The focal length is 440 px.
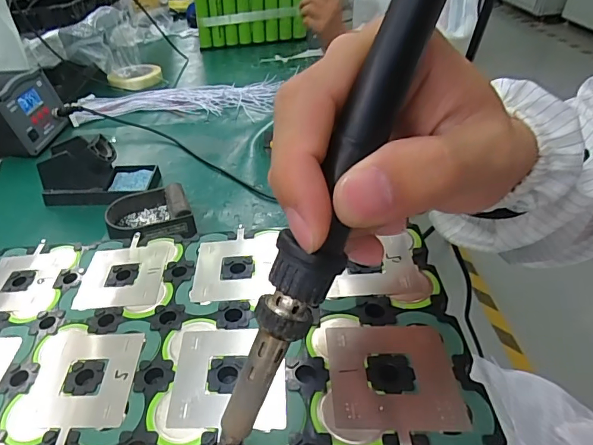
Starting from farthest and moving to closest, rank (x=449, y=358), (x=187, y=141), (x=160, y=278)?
(x=187, y=141), (x=160, y=278), (x=449, y=358)

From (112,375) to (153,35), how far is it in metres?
1.281

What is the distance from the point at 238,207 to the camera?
21.65 inches

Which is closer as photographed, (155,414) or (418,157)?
(418,157)

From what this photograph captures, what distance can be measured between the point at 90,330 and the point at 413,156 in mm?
180

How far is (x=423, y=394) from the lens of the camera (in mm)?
185

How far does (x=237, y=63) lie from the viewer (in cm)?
101.0

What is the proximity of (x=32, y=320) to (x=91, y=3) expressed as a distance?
931 mm

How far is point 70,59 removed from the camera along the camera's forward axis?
2.745ft

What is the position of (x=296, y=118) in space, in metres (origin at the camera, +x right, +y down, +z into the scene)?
(-0.001, -0.030, 0.128)

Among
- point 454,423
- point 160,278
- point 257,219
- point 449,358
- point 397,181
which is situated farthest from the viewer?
point 257,219

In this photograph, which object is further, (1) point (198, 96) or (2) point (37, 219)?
(1) point (198, 96)

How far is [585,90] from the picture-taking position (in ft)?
1.187

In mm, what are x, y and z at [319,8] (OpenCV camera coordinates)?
(40, -457, 970)

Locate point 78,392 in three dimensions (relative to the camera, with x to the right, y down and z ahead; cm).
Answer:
(-10.0, 7.8, 18.5)

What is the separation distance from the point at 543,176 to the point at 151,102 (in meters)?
0.715

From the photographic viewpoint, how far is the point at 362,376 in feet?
0.627

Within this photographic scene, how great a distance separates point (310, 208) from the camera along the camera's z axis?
0.408ft

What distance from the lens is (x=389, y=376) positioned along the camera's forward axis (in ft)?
0.625

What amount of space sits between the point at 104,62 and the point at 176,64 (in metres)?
0.231

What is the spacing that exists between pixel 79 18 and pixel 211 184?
1.628ft

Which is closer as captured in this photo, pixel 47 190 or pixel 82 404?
pixel 82 404

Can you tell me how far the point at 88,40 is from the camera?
2.648 feet
